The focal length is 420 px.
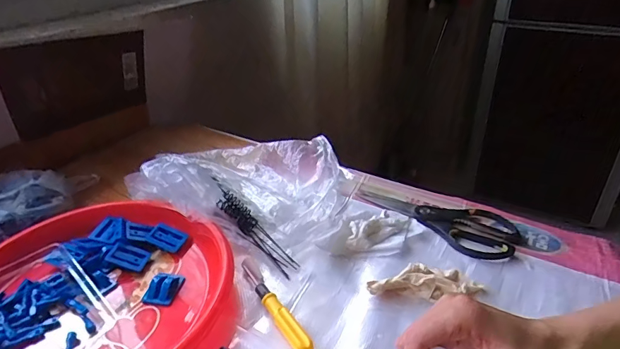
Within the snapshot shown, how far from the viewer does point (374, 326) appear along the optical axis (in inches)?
16.96

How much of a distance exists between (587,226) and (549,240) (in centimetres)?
155.4

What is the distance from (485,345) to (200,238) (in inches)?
14.12

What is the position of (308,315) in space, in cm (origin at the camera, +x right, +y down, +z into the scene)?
(-0.1, 15.2, 44.8)

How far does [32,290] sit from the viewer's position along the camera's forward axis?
466 millimetres

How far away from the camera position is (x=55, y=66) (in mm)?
696

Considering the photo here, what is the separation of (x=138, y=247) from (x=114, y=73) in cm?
39.0

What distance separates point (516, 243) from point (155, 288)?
44.8 centimetres

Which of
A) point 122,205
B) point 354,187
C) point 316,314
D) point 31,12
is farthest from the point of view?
point 31,12

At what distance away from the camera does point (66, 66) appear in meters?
0.708

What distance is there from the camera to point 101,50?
28.64 inches

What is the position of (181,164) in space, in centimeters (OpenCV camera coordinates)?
(-15.5, -1.2, 50.2)

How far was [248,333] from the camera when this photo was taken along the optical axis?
16.71 inches

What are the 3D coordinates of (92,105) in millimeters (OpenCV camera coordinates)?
(-396, -126, 760)

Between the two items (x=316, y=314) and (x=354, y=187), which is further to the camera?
(x=354, y=187)

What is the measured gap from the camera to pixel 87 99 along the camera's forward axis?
0.750 meters

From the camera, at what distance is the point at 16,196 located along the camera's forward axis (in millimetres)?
578

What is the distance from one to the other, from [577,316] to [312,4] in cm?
104.2

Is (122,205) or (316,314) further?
(122,205)

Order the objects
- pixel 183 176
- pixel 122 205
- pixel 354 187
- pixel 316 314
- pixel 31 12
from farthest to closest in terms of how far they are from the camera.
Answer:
pixel 31 12 > pixel 354 187 > pixel 122 205 > pixel 183 176 > pixel 316 314

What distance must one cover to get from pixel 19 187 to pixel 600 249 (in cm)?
78.6

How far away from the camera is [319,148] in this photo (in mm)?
596

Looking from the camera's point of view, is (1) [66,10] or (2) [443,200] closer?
(2) [443,200]
